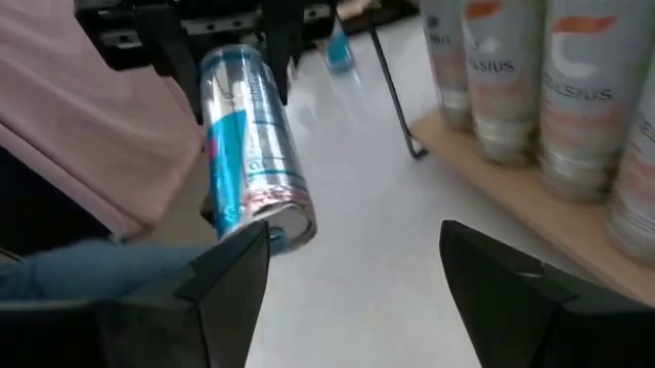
Input: Should the arm shift up or down, in the image from its camera, to be aimed at the silver-topped can near 599,39? Tell me briefly.
Output: In the picture, up.
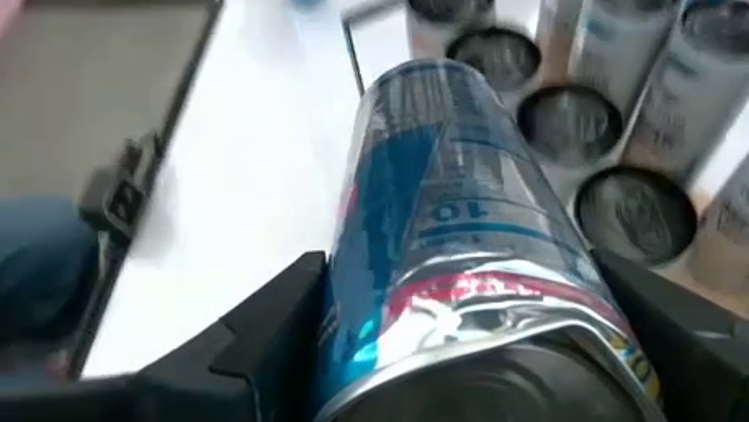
Input: Should the arm shift up or down, in the image from its camera, to be aimed at the silver-topped can near 726,36? Tell me briefly.
Output: In the picture, up.
